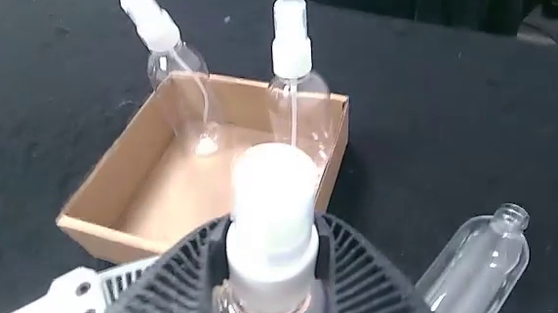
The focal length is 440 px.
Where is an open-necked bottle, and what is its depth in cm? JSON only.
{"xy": [479, 261], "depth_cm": 25.0}
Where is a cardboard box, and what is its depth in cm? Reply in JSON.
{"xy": [103, 213], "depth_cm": 30.7}
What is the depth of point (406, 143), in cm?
32.8
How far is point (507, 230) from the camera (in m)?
0.259
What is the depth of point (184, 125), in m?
0.310
